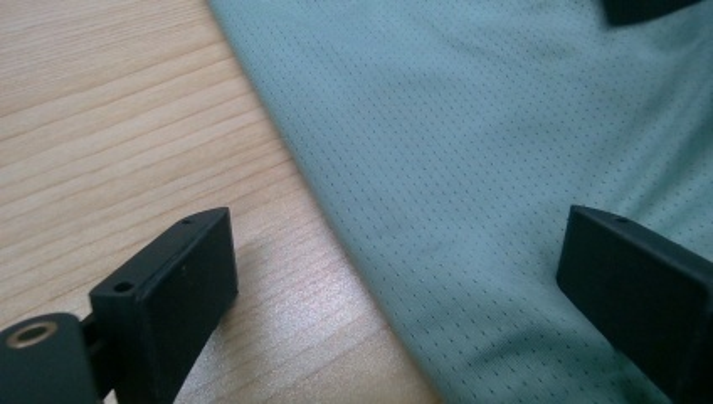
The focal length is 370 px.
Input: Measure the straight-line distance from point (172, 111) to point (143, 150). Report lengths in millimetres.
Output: 17
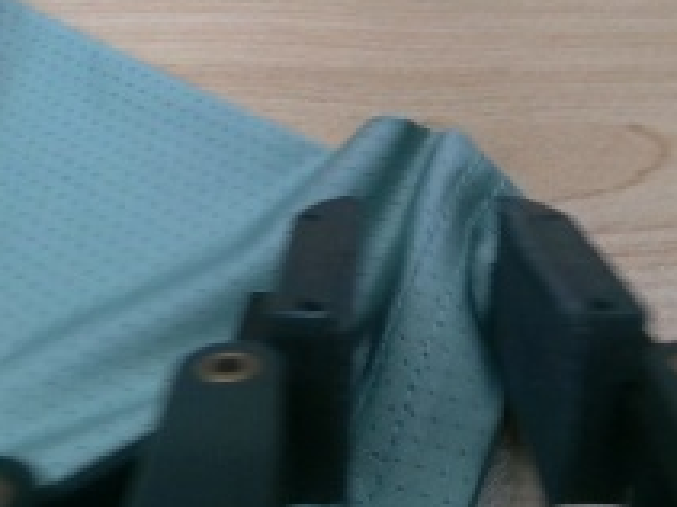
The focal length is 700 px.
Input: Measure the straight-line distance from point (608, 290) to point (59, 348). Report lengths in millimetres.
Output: 79
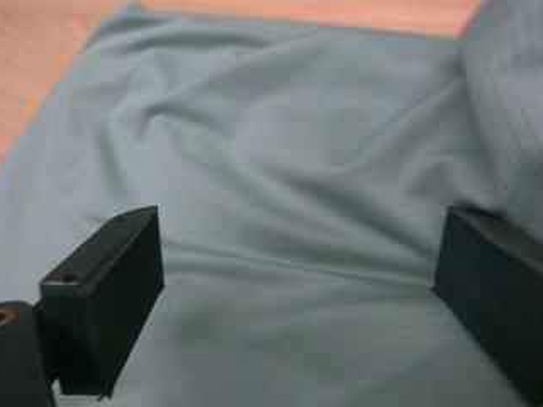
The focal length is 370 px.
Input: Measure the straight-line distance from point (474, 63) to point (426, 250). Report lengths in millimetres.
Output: 55
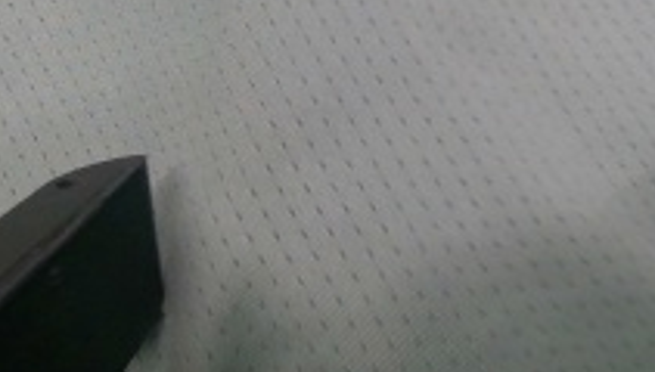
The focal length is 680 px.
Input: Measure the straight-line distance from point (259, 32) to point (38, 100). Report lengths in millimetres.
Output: 43
